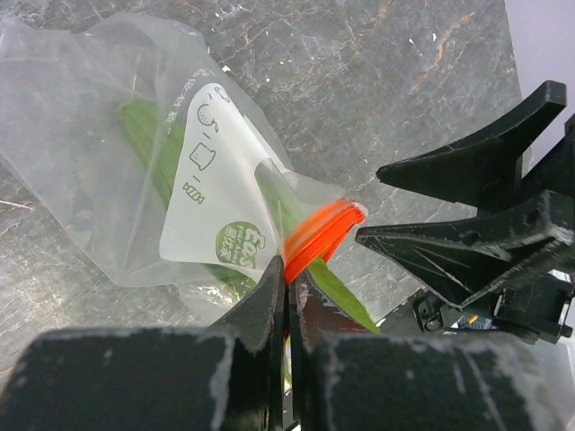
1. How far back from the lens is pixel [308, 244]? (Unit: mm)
119
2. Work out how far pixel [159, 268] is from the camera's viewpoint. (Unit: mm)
319
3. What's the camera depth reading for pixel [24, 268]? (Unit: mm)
278
